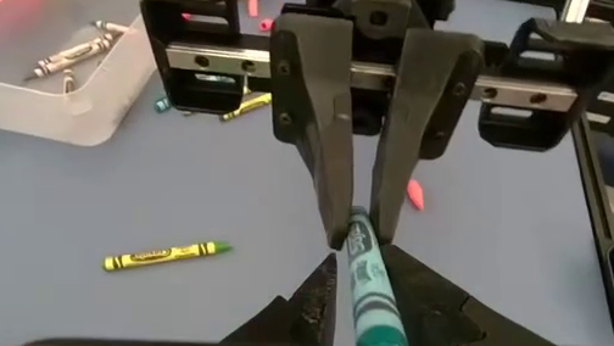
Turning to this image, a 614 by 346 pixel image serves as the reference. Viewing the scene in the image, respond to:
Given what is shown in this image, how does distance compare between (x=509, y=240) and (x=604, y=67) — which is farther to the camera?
(x=509, y=240)

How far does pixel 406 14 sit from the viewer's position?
15.3cm

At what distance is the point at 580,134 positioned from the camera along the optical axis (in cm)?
40.9

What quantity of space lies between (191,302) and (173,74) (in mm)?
166

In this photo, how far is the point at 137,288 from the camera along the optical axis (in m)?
0.276

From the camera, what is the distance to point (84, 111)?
31.1 cm

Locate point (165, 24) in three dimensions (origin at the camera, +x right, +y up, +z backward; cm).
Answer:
(-5.7, 5.9, -16.1)

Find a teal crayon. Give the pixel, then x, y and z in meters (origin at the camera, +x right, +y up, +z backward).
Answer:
(370,301), at (0.013, -0.026, -0.079)

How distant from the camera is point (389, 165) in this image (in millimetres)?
124

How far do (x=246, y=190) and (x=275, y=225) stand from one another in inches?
1.66

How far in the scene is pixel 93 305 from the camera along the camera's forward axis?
26.6 cm

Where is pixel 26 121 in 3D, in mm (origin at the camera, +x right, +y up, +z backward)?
(-233, 43, -330)

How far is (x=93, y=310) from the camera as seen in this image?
0.865 ft

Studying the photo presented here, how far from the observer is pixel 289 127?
170 mm

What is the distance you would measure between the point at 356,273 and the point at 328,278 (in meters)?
0.013

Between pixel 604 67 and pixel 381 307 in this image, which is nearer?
pixel 381 307

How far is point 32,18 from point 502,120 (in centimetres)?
42.7
